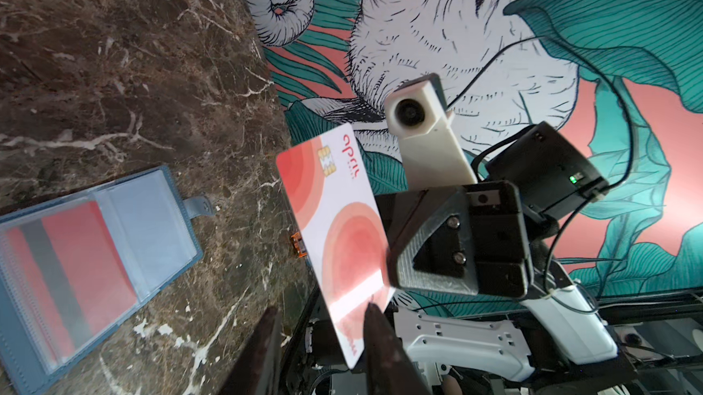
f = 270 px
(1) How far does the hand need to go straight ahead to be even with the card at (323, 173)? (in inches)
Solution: 1.4 inches
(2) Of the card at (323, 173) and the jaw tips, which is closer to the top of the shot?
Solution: the card at (323, 173)
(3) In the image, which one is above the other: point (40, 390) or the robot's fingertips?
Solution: the robot's fingertips
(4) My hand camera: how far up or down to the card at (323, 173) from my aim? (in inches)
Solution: up: 1.3 inches
